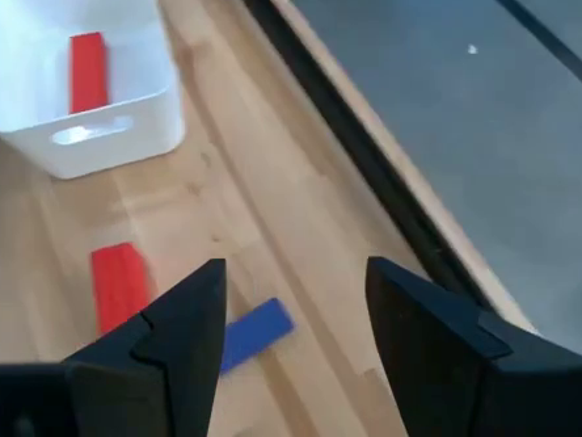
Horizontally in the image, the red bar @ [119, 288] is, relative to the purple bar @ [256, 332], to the left.
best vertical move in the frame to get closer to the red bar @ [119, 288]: down
